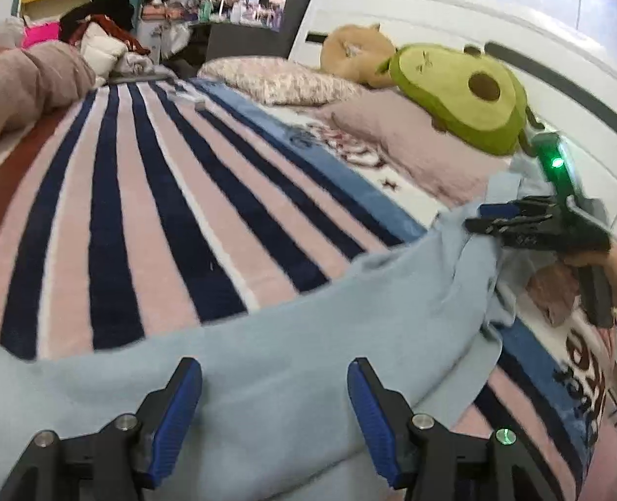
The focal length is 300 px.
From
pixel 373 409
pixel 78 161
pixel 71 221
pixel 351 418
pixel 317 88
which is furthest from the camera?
pixel 317 88

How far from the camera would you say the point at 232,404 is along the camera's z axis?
0.120m

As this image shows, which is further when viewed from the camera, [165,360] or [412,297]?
[412,297]

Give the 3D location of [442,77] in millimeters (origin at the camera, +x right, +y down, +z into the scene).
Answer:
(325, -415, 574)

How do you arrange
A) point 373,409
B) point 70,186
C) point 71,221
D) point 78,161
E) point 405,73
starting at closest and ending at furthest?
point 373,409, point 71,221, point 70,186, point 78,161, point 405,73

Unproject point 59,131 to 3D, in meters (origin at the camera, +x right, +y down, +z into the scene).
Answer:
(-0.463, -0.252, 0.395)

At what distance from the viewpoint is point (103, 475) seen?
0.041 metres

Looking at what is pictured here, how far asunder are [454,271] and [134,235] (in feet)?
0.911

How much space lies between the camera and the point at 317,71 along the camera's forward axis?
3.443 feet

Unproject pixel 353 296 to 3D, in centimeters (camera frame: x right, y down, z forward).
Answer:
(3.1, 3.0, 19.8)

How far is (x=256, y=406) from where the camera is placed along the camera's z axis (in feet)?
0.400

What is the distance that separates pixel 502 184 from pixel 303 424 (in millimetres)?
380

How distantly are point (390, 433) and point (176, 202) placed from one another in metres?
0.271

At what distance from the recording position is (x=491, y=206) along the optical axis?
0.308 metres

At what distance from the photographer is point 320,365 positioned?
15.0 cm

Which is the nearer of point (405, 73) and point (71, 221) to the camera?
point (71, 221)

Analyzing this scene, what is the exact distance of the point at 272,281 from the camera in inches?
8.42

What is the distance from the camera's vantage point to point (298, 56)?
120.9 centimetres

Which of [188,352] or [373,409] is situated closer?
[373,409]

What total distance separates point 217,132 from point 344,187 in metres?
0.246

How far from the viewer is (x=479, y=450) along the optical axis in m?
0.062

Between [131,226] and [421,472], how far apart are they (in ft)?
0.854

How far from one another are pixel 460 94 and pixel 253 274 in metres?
0.649
